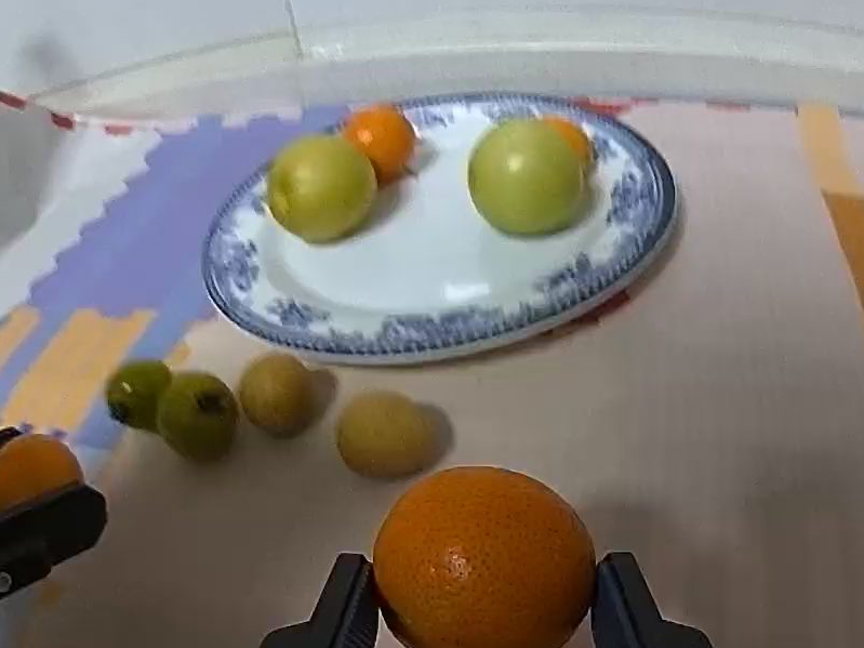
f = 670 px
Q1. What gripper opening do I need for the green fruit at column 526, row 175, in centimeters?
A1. Approximately 4.8 cm.

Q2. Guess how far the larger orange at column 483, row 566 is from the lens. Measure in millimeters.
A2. Approximately 103 mm.

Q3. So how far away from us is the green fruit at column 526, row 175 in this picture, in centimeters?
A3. Approximately 25.7 cm.

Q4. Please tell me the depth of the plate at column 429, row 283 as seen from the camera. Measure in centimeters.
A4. Approximately 26.5 cm.

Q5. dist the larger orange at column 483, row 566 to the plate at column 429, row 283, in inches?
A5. Approximately 7.0 in.

